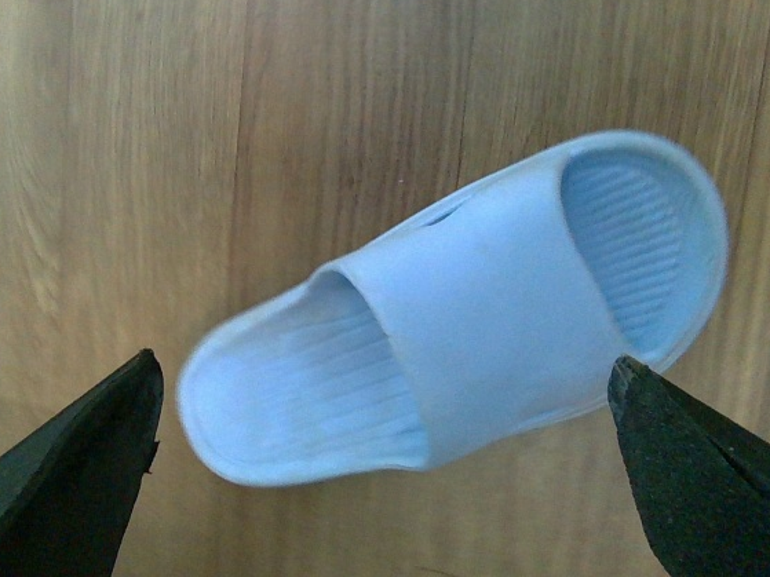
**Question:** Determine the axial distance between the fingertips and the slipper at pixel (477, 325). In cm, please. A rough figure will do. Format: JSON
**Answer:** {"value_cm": 7}

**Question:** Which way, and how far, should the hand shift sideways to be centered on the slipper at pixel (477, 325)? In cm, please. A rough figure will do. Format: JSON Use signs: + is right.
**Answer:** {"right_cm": 4}

